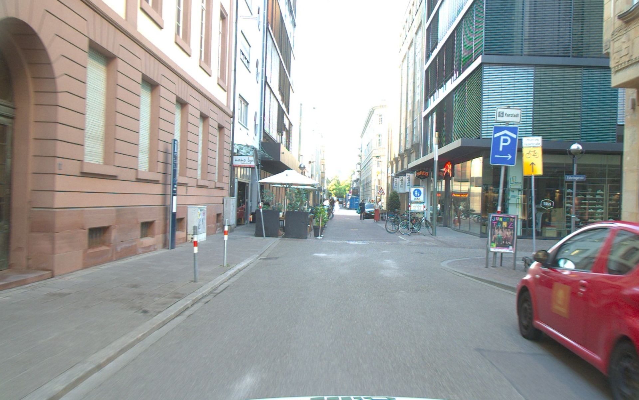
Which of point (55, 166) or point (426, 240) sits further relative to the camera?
point (426, 240)

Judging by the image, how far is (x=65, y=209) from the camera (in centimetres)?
915

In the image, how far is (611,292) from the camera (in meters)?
4.58

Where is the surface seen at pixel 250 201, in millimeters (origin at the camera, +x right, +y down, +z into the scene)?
(-4016, 229, 29010)

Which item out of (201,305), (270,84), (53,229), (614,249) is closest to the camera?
(614,249)

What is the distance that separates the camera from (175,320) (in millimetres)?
6919

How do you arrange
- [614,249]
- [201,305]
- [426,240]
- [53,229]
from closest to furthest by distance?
[614,249]
[201,305]
[53,229]
[426,240]

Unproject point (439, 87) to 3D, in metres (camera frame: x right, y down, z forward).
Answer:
(7.38, -6.69, 34.49)

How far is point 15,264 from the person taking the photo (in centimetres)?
875

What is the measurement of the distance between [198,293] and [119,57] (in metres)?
5.42

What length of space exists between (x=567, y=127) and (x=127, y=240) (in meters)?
19.8

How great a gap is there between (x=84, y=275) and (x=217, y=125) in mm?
11605

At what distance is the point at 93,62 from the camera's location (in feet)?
34.5

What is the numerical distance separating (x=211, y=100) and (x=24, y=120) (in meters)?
10.5

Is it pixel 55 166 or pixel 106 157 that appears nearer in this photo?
pixel 55 166

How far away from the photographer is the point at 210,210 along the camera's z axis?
63.9 ft

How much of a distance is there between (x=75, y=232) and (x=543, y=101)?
2087cm

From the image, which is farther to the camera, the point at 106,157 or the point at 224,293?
the point at 106,157

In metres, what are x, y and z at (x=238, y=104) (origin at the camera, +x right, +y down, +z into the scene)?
(-3.98, -4.05, 24.72)

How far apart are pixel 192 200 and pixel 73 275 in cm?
806

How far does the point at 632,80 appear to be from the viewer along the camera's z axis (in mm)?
10997

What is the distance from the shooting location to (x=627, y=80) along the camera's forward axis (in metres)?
11.2

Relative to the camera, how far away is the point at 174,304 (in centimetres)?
755
